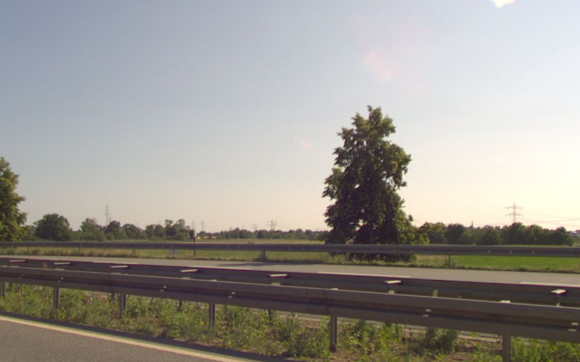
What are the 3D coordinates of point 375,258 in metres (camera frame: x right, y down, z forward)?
(3.78, 3.38, 27.09)

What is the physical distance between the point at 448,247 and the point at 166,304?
538 inches

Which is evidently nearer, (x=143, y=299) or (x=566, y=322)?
(x=566, y=322)

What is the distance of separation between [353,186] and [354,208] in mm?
1045

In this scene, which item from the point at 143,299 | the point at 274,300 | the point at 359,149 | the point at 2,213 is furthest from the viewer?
the point at 2,213

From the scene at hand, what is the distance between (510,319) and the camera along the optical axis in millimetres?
5807

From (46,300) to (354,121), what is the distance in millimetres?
18231

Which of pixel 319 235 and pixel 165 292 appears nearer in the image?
pixel 165 292

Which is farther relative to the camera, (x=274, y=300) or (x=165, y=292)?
(x=165, y=292)

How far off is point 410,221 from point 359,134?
14.3 ft

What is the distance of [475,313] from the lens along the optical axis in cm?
600

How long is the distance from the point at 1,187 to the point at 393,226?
3048 cm

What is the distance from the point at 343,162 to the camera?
2692 centimetres

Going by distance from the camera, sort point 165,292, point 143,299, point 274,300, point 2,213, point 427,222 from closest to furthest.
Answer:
point 274,300
point 165,292
point 143,299
point 427,222
point 2,213

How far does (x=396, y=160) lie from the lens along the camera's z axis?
26.5 m

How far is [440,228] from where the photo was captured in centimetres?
2582

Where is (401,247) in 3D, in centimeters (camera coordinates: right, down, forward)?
(477, 281, 2632)

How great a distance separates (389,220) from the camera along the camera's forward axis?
1050 inches

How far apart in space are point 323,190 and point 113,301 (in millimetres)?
17366

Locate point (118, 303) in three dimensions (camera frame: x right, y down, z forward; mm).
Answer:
(-3240, 2259, 10952)

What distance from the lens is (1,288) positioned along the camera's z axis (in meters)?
11.8

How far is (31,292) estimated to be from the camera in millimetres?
12255

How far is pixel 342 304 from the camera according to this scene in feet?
22.4
